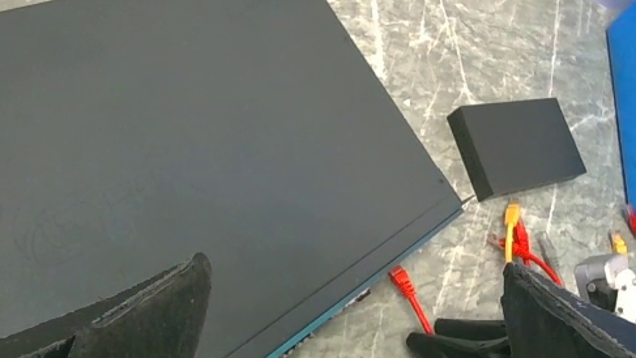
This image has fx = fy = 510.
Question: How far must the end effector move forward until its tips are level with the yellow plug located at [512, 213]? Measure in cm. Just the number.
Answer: 25.9

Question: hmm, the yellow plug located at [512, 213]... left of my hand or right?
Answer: right

